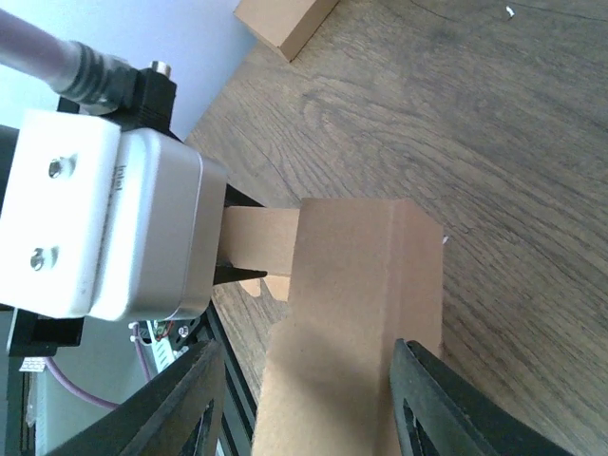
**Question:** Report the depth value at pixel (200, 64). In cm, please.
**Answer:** 68.7 centimetres, roughly.

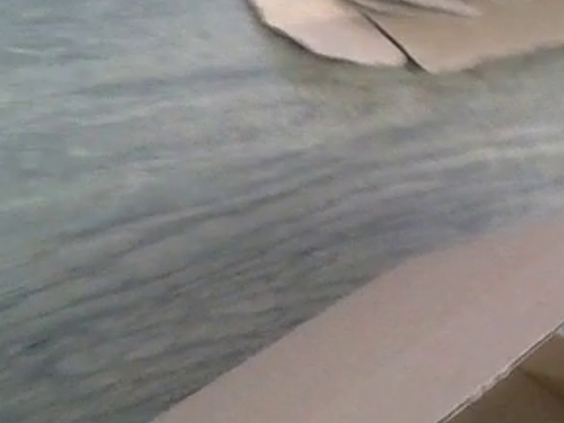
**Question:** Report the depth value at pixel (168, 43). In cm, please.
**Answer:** 38.5 centimetres, roughly.

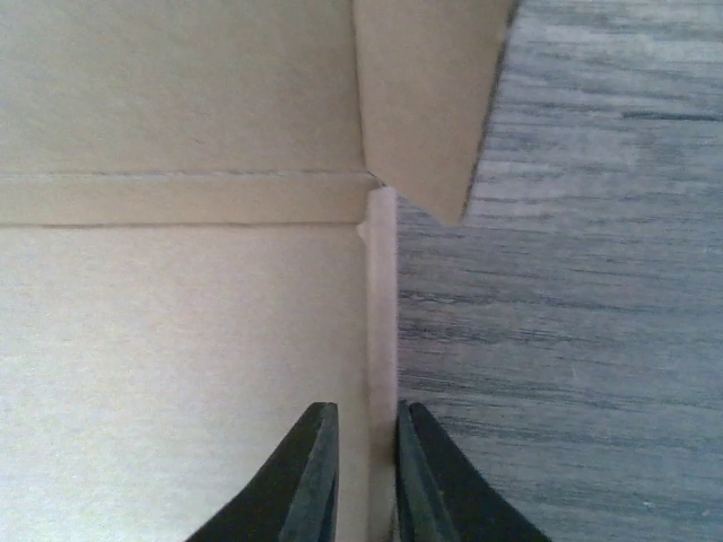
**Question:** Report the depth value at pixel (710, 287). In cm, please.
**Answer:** 11.3 centimetres, roughly.

